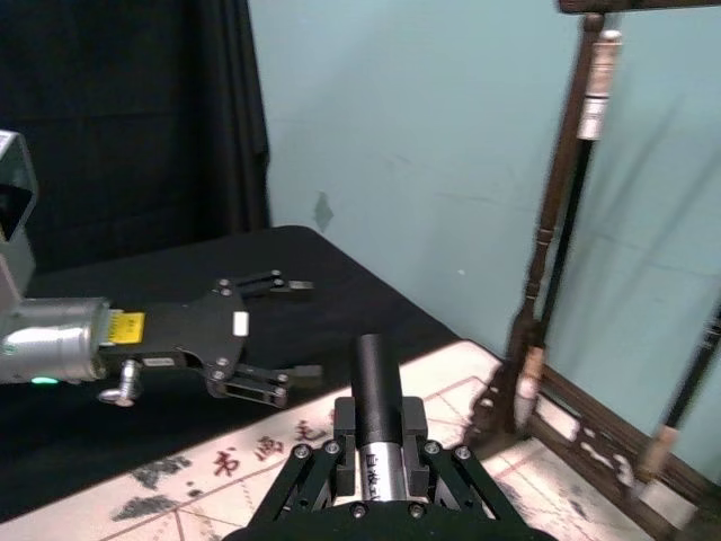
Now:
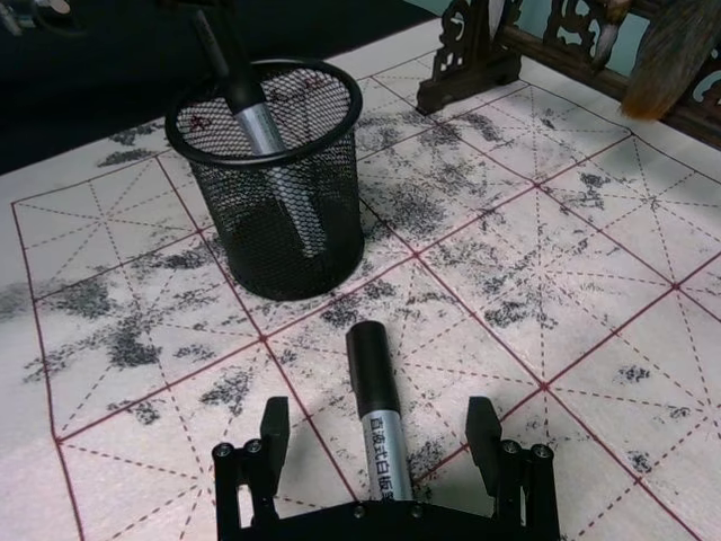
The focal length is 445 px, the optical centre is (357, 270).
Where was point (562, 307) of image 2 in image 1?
out of view
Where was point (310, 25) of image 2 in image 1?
[340, 335]
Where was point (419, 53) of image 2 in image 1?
[441, 387]
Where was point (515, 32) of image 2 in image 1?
[539, 423]
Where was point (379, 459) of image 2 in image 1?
out of view
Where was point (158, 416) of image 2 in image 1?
out of view
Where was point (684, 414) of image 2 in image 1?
out of view
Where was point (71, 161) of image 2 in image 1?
[87, 507]
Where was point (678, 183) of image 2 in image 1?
out of view
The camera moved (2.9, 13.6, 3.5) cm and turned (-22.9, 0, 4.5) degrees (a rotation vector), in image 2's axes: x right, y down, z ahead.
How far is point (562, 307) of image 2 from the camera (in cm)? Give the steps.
In image 1: out of view, so can't triangulate
Depth: about 23.4 cm
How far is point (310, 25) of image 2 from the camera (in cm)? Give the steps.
In image 1: (340, 335)
Lens distortion: small
With the camera's turn undone = (340, 335) rotated by (22.9, 0, -4.5) degrees = (338, 156)
Shift in y = 156 - 25 = 131 px
Pixels from centre = 156 - 270 = -114 px
Depth = (focal length * move down - pixels from centre * move ahead) / shift = (445 * 13.6 - (-114) * 3.5) / 131 = (6052 - (-399)) / 131 = 6451 / 131 = 49.2 cm
